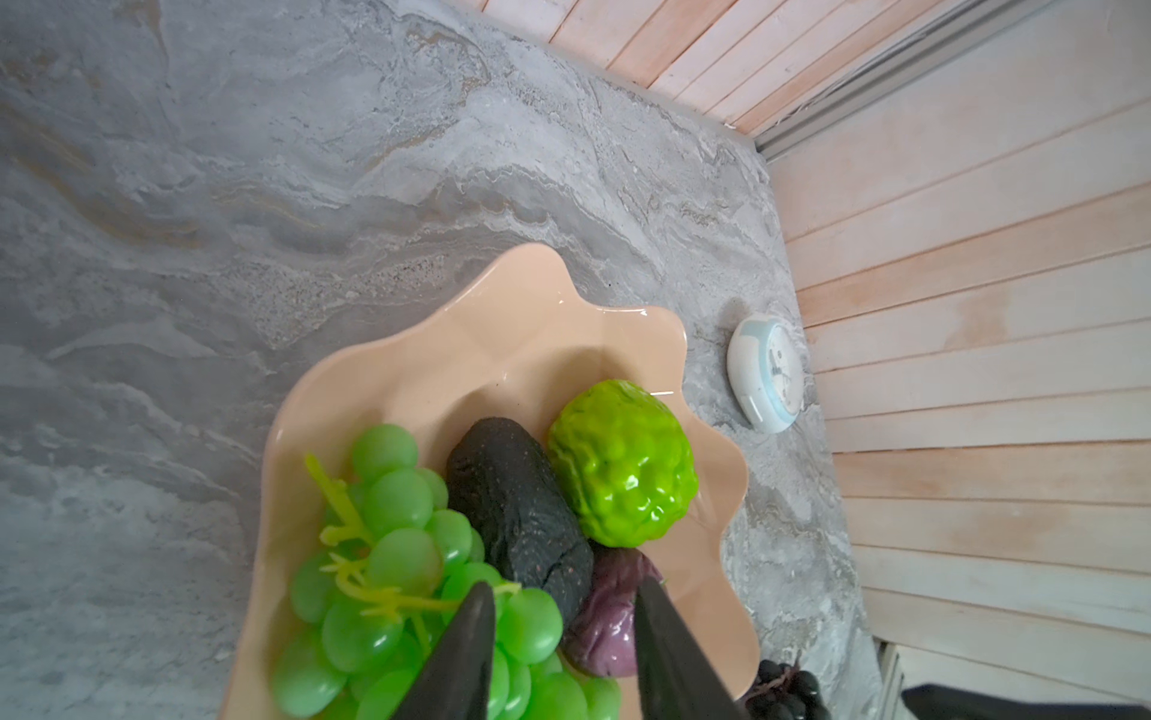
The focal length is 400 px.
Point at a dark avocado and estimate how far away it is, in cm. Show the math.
Position in the image: (501, 478)
Edge pixels: (465, 434), (582, 600)
Apparent span = √((582 − 465)² + (600 − 434)²) = 203 px
Actual span ≈ 7.7 cm
Depth = focal length × actual span / apparent span = 400 × 7.7 / 203 = 15.2 cm
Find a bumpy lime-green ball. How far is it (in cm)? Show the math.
Position in the image: (617, 441)
Edge pixels: (564, 492), (683, 433)
Apparent span = √((683 − 564)² + (492 − 433)²) = 133 px
Actual span ≈ 5.6 cm
Depth = focal length × actual span / apparent span = 400 × 5.6 / 133 = 16.8 cm
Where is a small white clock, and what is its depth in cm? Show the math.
Position in the image: (765, 368)
Edge pixels: (743, 320), (790, 425)
Apparent span = √((790 − 743)² + (425 − 320)²) = 115 px
Actual span ≈ 10.2 cm
Depth = focal length × actual span / apparent span = 400 × 10.2 / 115 = 35.5 cm
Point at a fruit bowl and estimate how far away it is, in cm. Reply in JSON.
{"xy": [517, 346], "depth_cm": 17.4}
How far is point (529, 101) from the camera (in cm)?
26.6
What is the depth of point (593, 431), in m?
0.173
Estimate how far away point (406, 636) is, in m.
0.099
